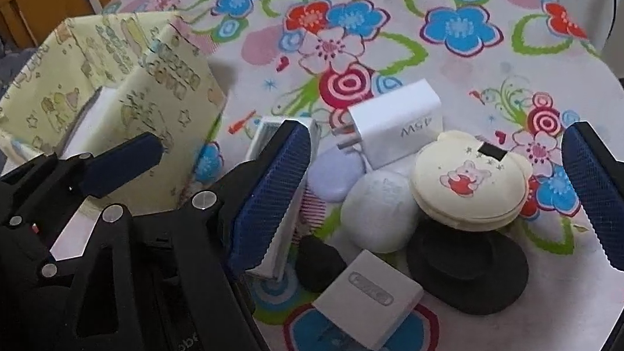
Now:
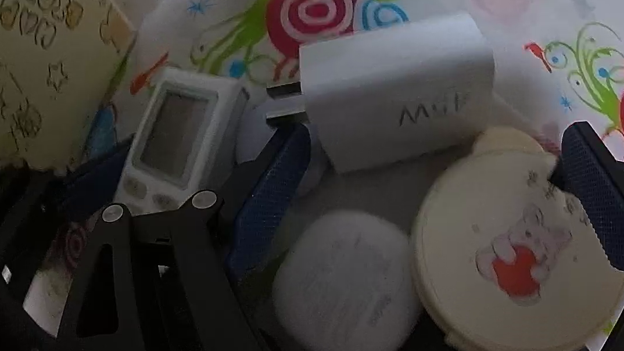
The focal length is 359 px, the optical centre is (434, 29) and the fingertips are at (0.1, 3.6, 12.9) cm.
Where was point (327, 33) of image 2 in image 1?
[357, 95]
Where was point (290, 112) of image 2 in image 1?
[349, 140]
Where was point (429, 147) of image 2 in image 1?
[416, 141]
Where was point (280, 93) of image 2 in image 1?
[341, 132]
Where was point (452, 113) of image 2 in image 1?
[425, 127]
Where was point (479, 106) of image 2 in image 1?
[437, 123]
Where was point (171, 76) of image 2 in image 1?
[267, 120]
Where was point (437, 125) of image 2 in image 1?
[418, 134]
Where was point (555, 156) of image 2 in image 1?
[483, 141]
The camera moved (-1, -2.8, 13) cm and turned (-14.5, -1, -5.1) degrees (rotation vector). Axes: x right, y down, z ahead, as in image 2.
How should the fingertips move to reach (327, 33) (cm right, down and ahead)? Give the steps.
Match in image 1: (357, 95)
Lens distortion: small
With the camera's turn undone = (357, 95) rotated by (14.5, 1, 5.1) degrees = (363, -3)
Disparity in x = 363 - 327 = 36 px
Pixels from centre = 363 - 434 = -71 px
Depth = (focal length * move right - pixels from centre * move ahead) / disparity = (359 * (-1) - (-71) * 13) / 36 = (-359 - (-923)) / 36 = 564 / 36 = 15.7 cm
Right of the camera = (x - centre x) * depth / focal length = (327 - 434) * 15.7 / 359 = -4.7 cm
Down from the camera = (y - centre y) * depth / focal length = (33 - 29) * 15.7 / 359 = 0.2 cm
Offset = (right, down, depth) - fingertips = (-4.7, 0.2, 15.7) - (0.1, 3.6, 12.9) = (-4.8, -3.4, 2.8) cm
Between the fingers? no
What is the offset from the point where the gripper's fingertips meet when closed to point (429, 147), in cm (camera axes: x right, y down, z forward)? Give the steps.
Match in image 1: (416, 141)
Lens distortion: small
With the camera's turn undone = (416, 141) rotated by (14.5, 1, 5.1) degrees = (417, 45)
Disparity in y = 45 - 147 = -102 px
Pixels from centre = 45 - 29 = 16 px
Depth = (focal length * move down - pixels from centre * move ahead) / disparity = (359 * (-2.8) - 16 * 13) / (-102) = (-1005.2 - 208) / (-102) = -1213.2 / (-102) = 11.9 cm
Right of the camera ~ -0.2 cm
Down from the camera ~ 4.1 cm
Offset = (right, down, depth) - fingertips = (-0.2, 4.1, 11.9) - (0.1, 3.6, 12.9) = (-0.3, 0.5, -1.0) cm
Between the fingers? yes
